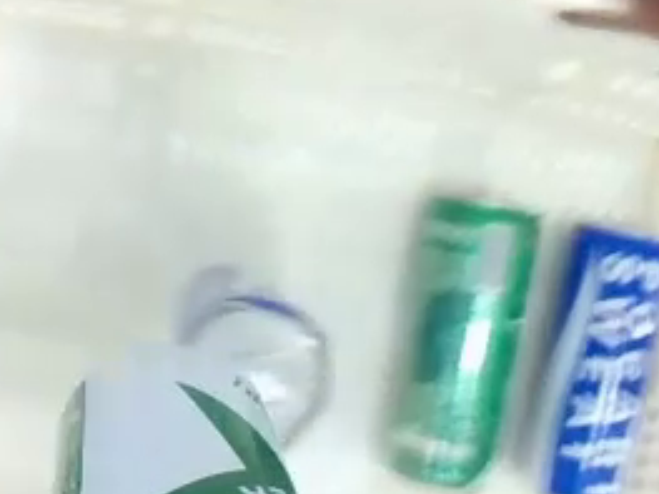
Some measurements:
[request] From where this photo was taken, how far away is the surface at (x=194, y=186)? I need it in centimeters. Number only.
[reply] 41.4
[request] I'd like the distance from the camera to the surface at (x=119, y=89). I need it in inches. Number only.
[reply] 15.9
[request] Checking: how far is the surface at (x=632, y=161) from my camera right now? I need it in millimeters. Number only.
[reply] 457
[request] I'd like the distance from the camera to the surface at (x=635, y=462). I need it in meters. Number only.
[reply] 0.430
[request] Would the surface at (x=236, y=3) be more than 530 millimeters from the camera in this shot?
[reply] no
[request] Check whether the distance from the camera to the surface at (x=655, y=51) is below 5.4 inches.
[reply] no
